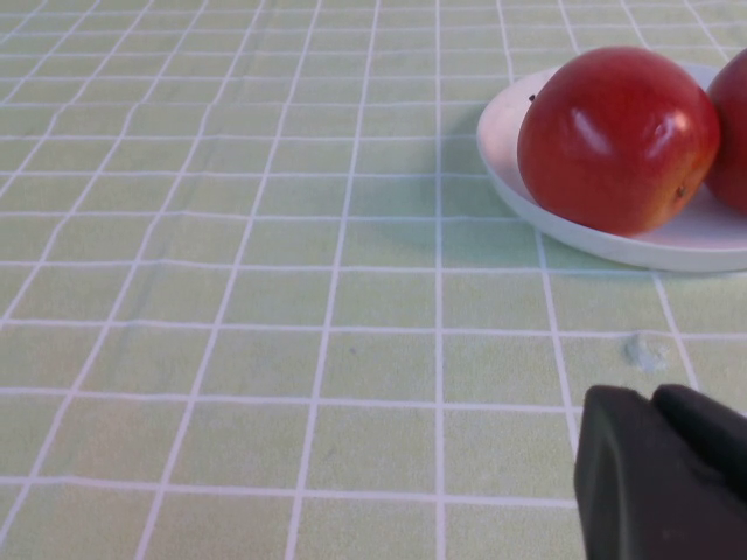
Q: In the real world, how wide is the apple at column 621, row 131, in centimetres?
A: 8.0
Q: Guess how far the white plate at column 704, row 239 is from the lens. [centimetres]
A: 32.8
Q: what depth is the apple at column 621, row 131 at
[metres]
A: 0.284
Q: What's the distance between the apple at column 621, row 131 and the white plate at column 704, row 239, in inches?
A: 3.1
